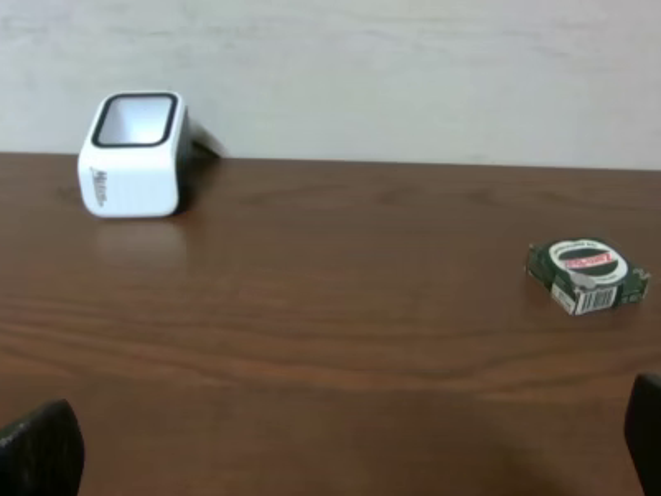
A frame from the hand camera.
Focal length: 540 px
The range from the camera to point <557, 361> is 34.1 centimetres.
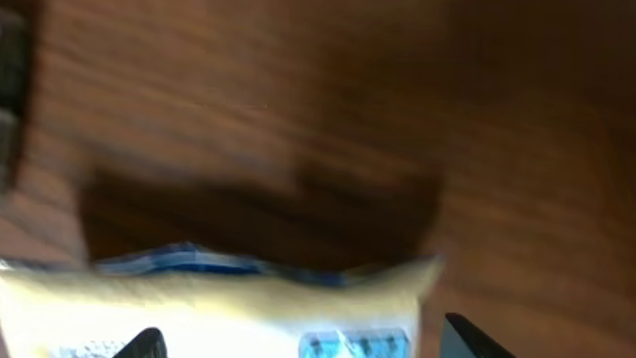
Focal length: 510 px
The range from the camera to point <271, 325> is 13.2 centimetres.
